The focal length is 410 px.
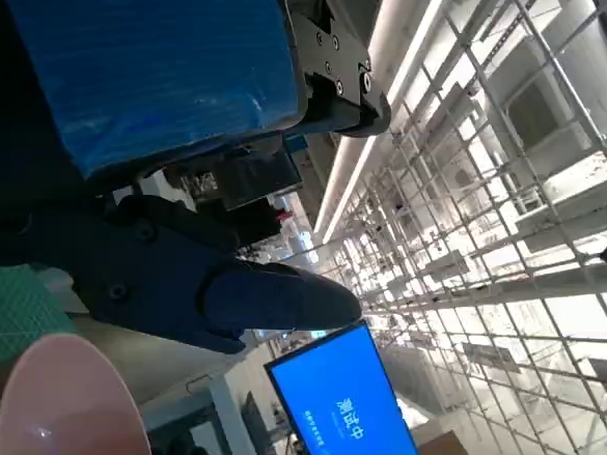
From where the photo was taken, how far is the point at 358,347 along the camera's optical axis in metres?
1.260

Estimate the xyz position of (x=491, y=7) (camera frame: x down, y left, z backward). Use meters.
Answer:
(-1.430, -1.221, -2.632)

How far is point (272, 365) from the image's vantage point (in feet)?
4.006

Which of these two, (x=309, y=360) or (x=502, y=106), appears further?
(x=502, y=106)

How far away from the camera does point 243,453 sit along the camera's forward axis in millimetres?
1032

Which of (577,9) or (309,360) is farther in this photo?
(577,9)

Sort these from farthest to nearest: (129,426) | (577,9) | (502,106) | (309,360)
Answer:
1. (502,106)
2. (577,9)
3. (309,360)
4. (129,426)

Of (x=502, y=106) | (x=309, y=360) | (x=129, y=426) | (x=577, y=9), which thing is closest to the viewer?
(x=129, y=426)

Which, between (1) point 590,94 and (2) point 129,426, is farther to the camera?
(1) point 590,94

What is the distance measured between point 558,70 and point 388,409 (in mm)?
2193

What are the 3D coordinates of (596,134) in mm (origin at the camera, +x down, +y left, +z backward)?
(-522, -1635, -2242)

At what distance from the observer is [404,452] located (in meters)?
1.261

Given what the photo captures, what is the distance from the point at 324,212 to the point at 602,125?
12.860ft

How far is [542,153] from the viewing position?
2755 mm

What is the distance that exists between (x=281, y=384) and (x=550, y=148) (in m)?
2.446

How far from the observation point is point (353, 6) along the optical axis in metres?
4.085

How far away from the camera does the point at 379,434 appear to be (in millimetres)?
1250

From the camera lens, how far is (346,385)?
1247 mm

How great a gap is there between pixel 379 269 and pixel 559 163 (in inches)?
133.76

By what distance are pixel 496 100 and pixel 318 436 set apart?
2.715 metres

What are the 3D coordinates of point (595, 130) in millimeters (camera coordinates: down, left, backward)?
(-546, -1631, -2245)

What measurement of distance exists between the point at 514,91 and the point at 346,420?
2.538 metres

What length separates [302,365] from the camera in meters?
1.230
